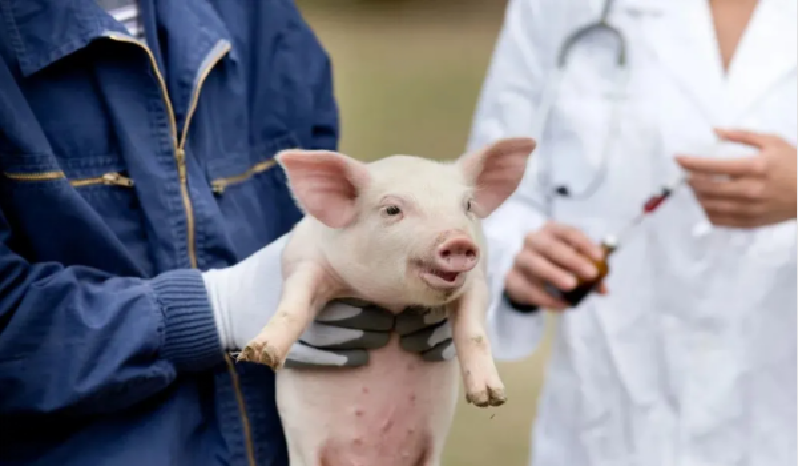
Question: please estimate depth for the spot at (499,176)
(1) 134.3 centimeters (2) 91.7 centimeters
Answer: (1)

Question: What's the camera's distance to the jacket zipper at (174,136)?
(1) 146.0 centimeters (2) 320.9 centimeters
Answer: (1)

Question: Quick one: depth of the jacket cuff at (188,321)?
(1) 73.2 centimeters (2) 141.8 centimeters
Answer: (2)

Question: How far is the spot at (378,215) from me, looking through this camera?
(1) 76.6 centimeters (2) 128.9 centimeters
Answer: (2)

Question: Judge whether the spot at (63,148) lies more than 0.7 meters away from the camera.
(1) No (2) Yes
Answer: (2)

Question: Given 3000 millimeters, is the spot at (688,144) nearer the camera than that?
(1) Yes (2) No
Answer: (1)

